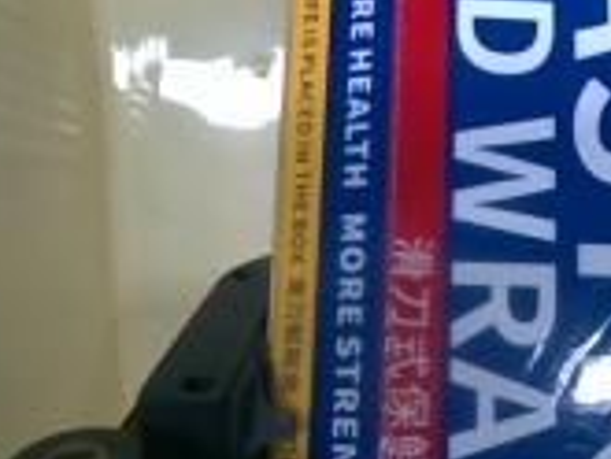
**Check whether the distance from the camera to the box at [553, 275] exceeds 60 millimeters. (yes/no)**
Yes.

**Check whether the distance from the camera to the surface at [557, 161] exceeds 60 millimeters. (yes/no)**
Yes.

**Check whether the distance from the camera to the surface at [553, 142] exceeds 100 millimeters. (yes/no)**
No.

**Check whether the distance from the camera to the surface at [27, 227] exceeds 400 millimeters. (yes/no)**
No.

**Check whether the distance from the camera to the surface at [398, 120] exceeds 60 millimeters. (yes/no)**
Yes.

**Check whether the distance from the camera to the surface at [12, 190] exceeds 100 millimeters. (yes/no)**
Yes.

